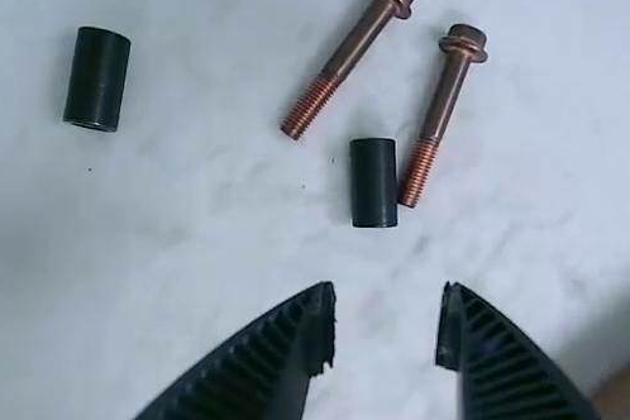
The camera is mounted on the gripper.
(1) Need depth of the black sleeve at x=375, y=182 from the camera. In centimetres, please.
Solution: roughly 22.0 cm
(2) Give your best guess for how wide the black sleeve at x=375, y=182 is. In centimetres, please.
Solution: roughly 1.9 cm
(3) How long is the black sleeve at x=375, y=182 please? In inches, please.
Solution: roughly 1.3 in
